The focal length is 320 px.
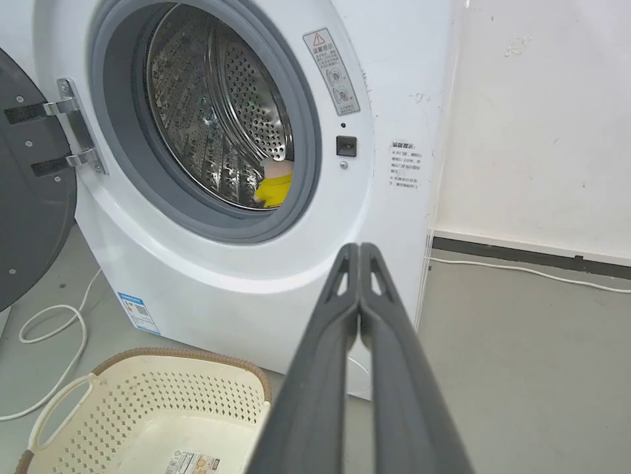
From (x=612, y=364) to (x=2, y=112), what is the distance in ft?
3.71

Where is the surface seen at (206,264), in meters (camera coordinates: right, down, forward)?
(-0.184, 0.047, 0.576)

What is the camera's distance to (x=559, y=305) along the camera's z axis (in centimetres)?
72.8

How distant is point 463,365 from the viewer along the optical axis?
0.64 metres

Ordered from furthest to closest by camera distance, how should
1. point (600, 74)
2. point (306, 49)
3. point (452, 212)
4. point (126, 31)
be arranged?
1. point (452, 212)
2. point (600, 74)
3. point (126, 31)
4. point (306, 49)

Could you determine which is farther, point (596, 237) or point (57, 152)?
point (596, 237)

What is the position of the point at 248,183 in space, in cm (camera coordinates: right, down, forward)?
(-13.1, -10.8, 67.8)

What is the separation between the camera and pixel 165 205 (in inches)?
21.64

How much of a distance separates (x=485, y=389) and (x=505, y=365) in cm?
8.1

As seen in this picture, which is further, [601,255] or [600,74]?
[601,255]

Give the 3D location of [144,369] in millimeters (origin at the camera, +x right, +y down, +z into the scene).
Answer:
(-294, 228, 576)

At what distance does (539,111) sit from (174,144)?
750 millimetres

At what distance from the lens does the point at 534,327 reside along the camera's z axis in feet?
2.28

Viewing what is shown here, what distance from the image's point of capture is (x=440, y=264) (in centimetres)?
90.7

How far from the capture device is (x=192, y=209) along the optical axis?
0.56 meters

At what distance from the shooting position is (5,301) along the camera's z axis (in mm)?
526

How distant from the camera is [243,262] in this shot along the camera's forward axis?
53.6 centimetres

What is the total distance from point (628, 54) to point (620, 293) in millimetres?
565

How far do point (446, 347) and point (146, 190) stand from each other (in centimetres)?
65.4

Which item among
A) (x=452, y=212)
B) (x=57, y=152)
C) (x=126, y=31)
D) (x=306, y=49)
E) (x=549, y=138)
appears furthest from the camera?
(x=452, y=212)

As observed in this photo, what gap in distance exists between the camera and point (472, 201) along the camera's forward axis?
0.82 m

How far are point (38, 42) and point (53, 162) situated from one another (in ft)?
0.52

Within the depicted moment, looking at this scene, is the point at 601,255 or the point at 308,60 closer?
the point at 308,60
